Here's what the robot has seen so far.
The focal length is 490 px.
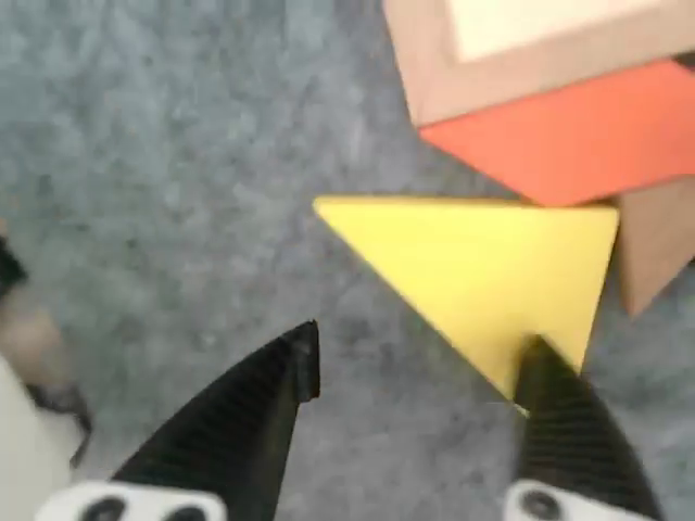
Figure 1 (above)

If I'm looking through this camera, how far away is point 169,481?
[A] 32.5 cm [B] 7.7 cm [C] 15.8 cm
B
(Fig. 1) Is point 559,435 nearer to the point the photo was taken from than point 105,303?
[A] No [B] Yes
B
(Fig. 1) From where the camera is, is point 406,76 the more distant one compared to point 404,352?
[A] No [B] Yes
A
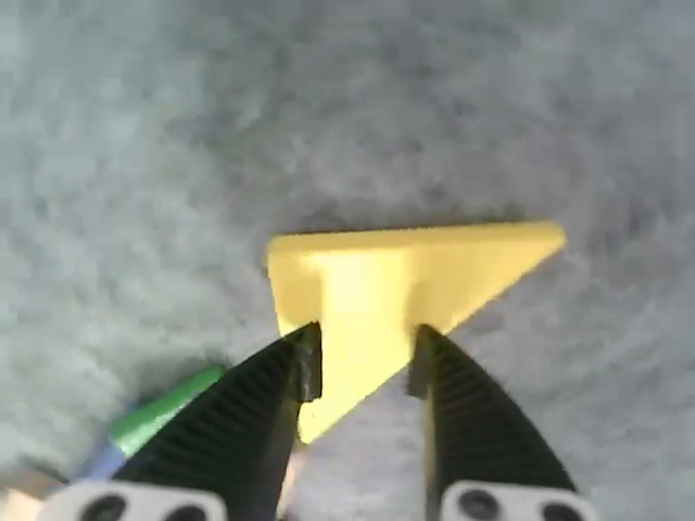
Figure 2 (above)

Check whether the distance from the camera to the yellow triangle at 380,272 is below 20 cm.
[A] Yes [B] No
A
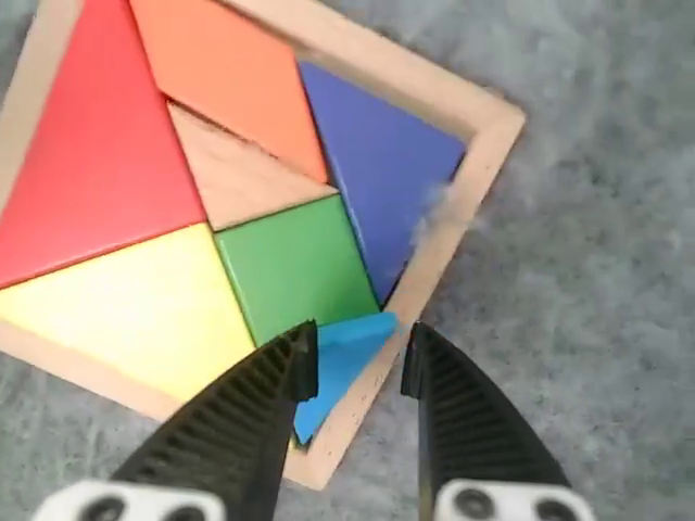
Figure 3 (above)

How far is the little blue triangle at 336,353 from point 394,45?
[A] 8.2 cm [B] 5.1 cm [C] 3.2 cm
A
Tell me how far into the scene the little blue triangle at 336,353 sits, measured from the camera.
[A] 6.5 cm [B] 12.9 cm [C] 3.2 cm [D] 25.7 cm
B
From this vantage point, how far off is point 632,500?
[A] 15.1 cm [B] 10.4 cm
A
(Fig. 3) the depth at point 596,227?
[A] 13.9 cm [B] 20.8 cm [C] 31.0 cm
A
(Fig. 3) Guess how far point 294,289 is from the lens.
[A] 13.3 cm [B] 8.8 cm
A
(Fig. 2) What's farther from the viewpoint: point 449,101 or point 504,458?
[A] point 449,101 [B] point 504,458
A
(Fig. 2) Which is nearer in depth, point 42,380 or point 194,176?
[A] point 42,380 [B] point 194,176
B
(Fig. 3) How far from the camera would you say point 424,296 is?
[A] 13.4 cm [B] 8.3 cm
A
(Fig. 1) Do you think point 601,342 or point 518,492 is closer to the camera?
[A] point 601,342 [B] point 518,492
B
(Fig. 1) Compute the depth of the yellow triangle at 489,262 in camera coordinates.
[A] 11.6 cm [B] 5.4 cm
A
